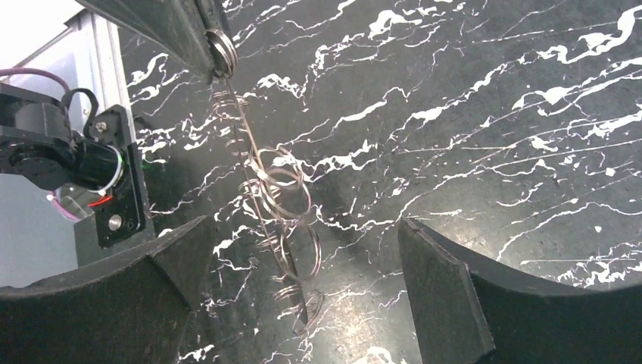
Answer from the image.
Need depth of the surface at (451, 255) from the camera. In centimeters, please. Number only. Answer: 9
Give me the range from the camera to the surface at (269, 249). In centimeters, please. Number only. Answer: 35
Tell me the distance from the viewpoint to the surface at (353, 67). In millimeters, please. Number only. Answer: 366
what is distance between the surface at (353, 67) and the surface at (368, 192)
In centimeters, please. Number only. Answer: 14
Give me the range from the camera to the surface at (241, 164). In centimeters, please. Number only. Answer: 38
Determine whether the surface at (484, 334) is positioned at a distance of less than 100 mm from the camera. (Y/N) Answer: Y
